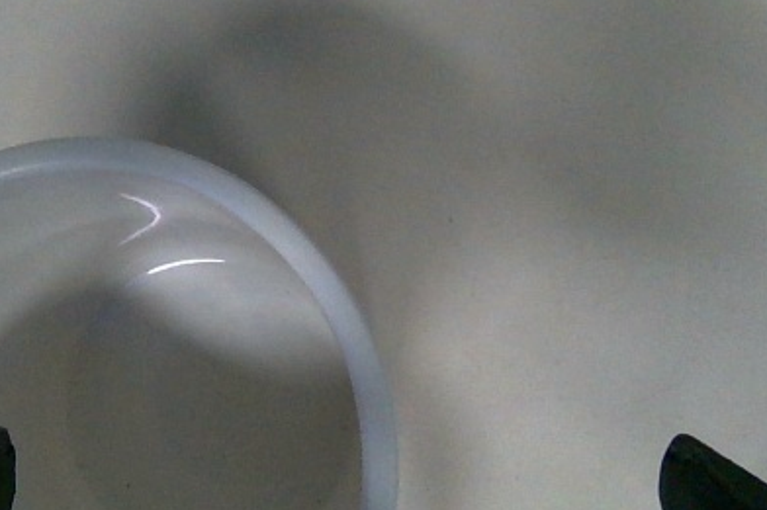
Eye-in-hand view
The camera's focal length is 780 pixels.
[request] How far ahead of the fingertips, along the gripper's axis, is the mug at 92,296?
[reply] 3.7 in
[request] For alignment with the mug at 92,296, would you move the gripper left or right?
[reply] Left
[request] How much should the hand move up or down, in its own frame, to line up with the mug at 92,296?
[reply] Down by 1.3 in
